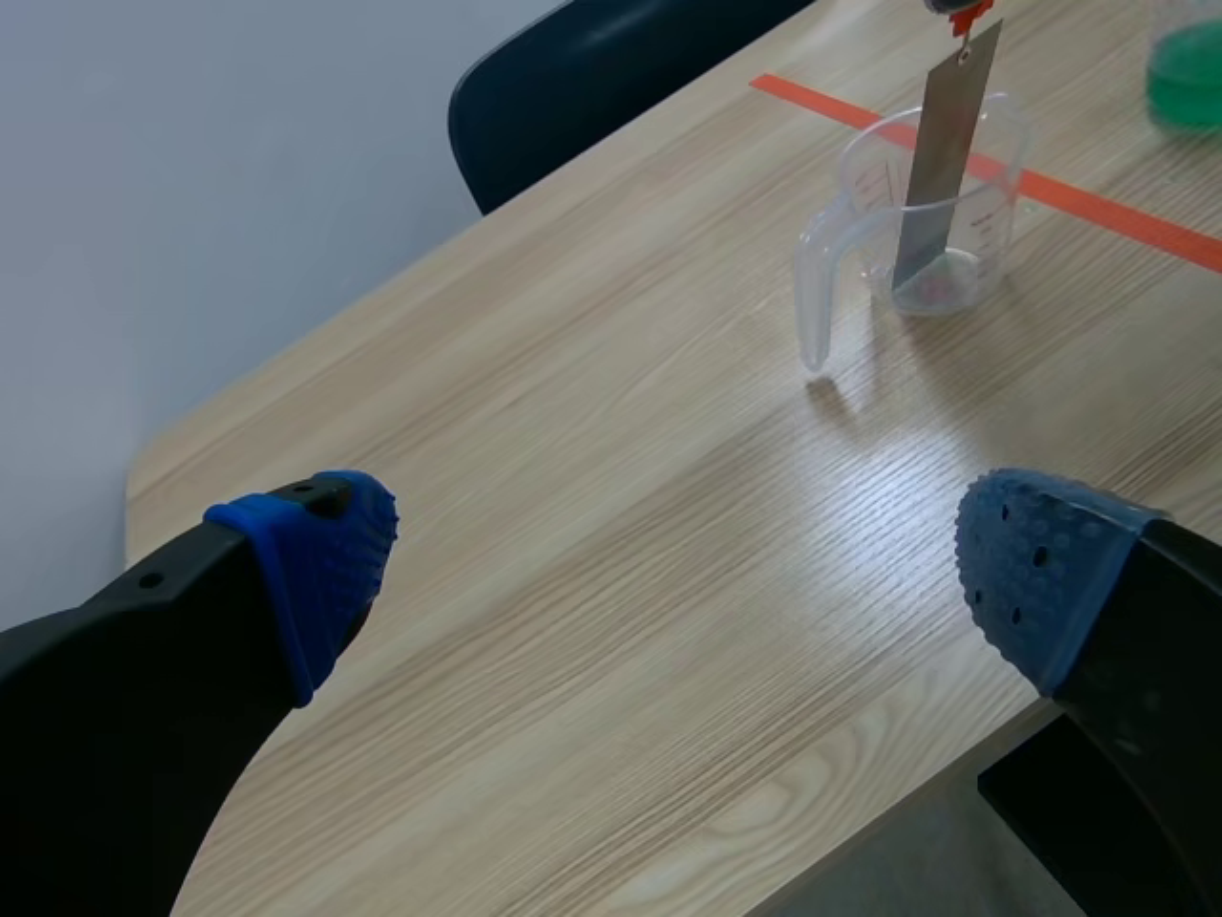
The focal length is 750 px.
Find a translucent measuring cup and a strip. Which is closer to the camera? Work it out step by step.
Translucent measuring cup: at (863, 220), depth ≈ 37.0 cm
Strip: at (1127, 220), depth ≈ 41.2 cm
Depths: 37.0 < 41.2
Closer: translucent measuring cup
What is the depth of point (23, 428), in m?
0.584
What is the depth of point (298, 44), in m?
0.895
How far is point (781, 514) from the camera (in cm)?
38.0
